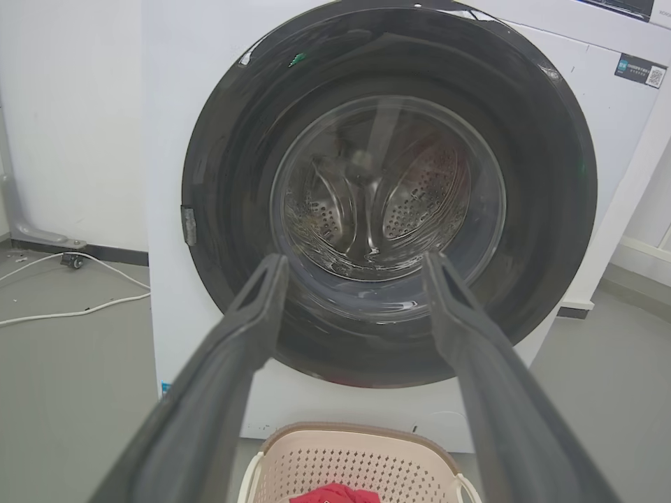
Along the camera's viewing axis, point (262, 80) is 35.3 cm out.
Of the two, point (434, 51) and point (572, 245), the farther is point (572, 245).
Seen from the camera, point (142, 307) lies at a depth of 97.2 cm.
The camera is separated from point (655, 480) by 66.8 cm.
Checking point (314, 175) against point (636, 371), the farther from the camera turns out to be point (636, 371).
